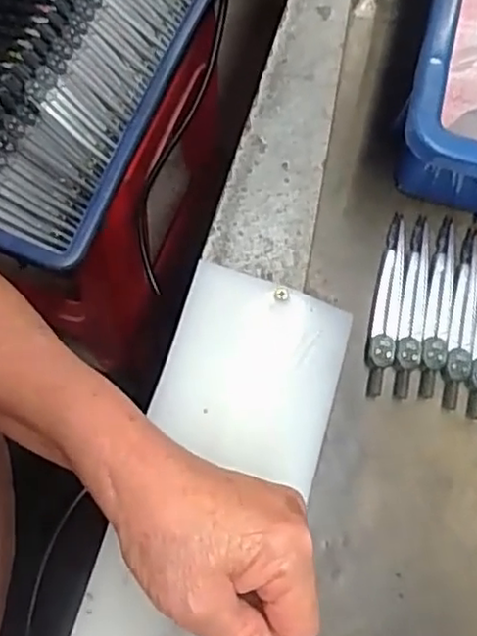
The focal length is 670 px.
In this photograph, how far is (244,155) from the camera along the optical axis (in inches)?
16.17

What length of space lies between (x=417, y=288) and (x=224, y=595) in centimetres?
21.9

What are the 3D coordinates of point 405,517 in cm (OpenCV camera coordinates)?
(8.7, 10.5, 36.7)

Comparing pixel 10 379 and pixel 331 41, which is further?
pixel 331 41

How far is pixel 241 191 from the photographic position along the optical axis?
40.4cm

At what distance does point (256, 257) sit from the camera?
1.296 feet

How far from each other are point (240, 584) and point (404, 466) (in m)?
0.149

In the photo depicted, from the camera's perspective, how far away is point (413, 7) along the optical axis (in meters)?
0.454

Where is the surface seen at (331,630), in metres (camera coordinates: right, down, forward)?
(0.045, 0.156, 0.347)

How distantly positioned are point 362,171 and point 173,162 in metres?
0.685

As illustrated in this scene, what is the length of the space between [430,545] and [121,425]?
0.191 m

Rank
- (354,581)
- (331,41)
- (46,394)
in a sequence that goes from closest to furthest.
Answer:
(46,394) < (354,581) < (331,41)

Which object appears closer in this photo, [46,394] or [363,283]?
[46,394]

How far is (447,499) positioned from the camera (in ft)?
1.226

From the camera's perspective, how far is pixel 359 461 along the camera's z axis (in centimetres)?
37.0

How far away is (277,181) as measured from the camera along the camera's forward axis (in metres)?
0.410

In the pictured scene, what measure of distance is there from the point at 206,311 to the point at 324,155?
13.2 cm

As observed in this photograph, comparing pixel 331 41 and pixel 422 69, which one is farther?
pixel 331 41

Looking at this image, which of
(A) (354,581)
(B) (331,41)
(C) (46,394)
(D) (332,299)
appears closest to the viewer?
(C) (46,394)

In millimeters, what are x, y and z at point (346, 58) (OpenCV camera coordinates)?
(70, -173, 442)

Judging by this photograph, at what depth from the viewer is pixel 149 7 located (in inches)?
22.10

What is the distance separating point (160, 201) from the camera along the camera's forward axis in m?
1.035

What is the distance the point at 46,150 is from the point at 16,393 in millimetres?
279
